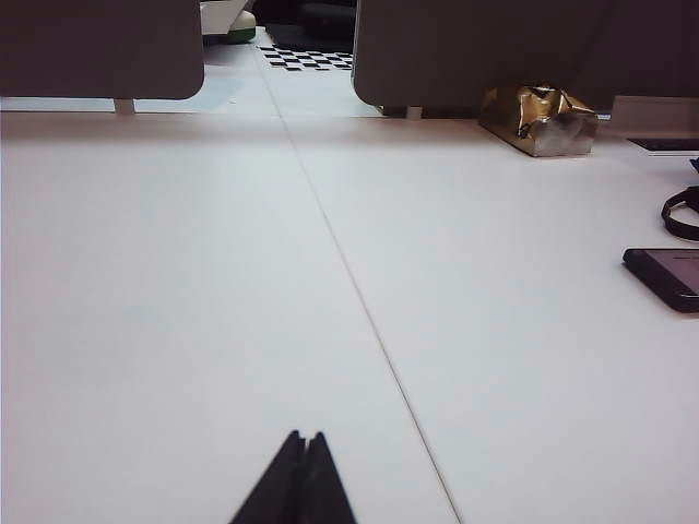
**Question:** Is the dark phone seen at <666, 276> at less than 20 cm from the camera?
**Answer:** no

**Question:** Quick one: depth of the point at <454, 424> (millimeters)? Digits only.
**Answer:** 276

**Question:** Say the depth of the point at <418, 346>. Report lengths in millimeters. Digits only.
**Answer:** 326

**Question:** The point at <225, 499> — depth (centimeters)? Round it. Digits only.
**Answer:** 23

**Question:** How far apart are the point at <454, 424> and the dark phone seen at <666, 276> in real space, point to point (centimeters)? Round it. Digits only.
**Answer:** 25

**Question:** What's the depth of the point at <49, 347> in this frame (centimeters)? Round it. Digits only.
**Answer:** 29

